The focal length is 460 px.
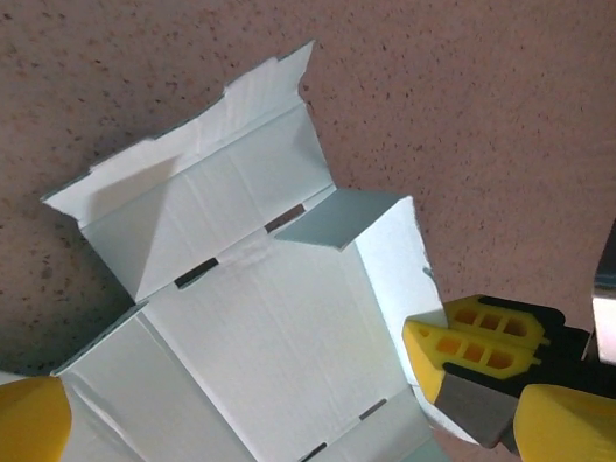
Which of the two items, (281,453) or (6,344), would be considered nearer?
(6,344)

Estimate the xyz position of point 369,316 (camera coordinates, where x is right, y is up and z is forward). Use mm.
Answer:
(33, -46, 245)

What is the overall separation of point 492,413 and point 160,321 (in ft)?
0.493

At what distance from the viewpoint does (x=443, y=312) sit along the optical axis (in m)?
0.222

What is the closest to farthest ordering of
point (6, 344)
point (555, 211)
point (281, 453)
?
point (6, 344)
point (281, 453)
point (555, 211)

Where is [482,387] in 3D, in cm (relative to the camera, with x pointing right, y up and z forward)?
(7.4, -6.7, 19.5)

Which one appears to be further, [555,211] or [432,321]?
[555,211]

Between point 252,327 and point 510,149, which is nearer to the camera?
point 252,327

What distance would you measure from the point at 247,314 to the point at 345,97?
0.513ft

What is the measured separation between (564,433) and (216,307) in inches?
5.77

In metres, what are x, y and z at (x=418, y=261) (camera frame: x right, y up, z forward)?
(0.050, -0.014, 0.208)

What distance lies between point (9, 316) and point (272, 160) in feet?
0.409

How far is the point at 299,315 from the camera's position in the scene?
0.727 ft

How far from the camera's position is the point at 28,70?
17.9 cm

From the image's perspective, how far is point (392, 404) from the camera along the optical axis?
0.275 m

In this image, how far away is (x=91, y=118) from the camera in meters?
0.195

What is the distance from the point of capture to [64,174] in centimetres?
18.8

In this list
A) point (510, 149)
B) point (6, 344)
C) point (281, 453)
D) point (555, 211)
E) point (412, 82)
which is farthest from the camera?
point (555, 211)

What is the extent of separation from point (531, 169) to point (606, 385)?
303 millimetres

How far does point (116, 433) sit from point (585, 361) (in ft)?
0.648

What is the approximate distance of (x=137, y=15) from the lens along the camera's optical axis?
0.206 meters

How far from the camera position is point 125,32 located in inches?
8.00

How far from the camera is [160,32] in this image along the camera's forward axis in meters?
0.214
